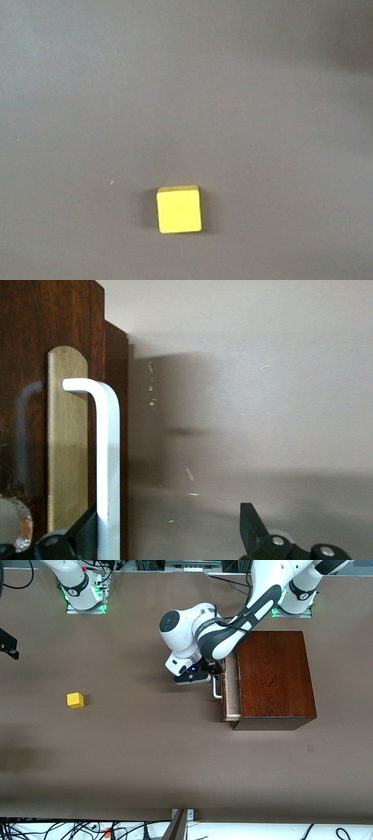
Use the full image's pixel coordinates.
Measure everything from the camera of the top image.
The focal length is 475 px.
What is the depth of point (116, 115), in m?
0.60
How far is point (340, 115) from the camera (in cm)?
59.4
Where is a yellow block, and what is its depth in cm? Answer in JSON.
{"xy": [179, 210], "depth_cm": 56.0}
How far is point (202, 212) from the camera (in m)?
0.61
